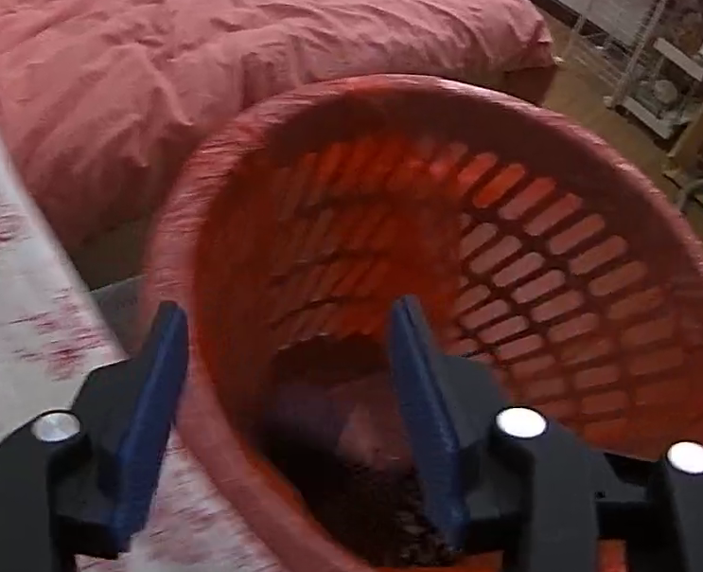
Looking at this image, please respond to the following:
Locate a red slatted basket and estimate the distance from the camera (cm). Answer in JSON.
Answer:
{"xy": [595, 215], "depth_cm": 32.1}

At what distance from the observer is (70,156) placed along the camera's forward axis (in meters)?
0.55

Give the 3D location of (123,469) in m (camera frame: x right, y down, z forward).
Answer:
(-0.030, 0.027, 0.074)

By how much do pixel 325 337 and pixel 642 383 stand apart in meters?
0.24

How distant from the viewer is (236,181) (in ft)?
0.80

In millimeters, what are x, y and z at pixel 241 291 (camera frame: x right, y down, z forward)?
(-60, 3, 318)

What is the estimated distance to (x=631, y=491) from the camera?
7.4 centimetres

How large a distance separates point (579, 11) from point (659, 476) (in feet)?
8.18

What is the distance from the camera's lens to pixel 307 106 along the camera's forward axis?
10.61 inches

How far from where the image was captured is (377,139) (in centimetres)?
31.4

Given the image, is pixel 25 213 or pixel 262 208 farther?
pixel 262 208

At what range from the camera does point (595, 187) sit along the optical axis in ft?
1.02

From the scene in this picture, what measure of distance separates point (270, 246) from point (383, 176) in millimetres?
78

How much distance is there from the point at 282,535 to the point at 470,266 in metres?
0.27

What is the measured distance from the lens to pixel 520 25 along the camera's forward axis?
1033mm

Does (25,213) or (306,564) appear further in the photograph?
(25,213)

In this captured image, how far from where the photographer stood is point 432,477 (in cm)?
8.5

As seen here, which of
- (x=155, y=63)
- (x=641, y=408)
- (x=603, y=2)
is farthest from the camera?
(x=603, y=2)
